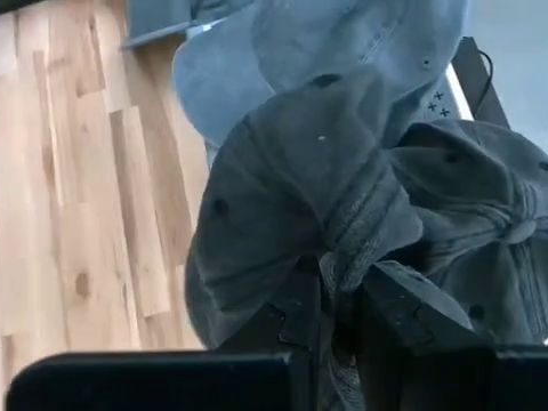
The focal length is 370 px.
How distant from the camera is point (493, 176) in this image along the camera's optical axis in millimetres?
182

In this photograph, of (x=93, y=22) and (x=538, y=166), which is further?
(x=93, y=22)

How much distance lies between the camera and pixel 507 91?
1.246 metres

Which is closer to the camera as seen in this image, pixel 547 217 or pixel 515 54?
pixel 547 217

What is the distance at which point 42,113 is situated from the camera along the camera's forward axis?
54.5cm

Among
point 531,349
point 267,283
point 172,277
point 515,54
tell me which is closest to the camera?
point 531,349

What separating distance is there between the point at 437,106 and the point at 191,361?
31.4 centimetres

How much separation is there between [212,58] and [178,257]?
0.253 metres

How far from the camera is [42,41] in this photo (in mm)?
573

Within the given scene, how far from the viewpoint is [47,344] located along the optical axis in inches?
18.48

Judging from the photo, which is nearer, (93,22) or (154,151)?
(154,151)

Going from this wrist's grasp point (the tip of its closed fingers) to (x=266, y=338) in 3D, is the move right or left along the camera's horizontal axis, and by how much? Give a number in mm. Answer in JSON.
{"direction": "left", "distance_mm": 20}

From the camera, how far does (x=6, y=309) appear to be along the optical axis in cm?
49.0

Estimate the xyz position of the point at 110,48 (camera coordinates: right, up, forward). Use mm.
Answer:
(-235, 227, 547)

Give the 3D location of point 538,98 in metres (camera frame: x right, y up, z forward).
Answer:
(0.932, 0.377, 1.220)

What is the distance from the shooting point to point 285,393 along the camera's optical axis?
3.5cm

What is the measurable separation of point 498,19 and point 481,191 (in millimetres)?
1510

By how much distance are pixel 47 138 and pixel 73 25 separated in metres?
0.180

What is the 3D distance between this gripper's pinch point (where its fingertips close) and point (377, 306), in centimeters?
3.8

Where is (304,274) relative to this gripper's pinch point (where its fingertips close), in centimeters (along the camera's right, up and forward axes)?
(-1.1, 0.2, -1.9)

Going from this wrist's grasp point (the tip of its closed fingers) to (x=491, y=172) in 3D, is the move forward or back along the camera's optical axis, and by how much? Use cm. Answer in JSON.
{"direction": "forward", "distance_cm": 7.6}

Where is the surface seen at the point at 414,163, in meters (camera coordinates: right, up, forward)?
(0.091, 0.027, 0.231)

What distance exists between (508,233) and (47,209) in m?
0.536

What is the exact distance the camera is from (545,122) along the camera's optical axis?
1198 mm

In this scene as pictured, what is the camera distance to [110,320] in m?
0.461

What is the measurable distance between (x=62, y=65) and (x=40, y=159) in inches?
5.65

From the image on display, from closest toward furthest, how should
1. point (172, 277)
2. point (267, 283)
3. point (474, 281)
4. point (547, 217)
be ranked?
point (267, 283), point (547, 217), point (474, 281), point (172, 277)
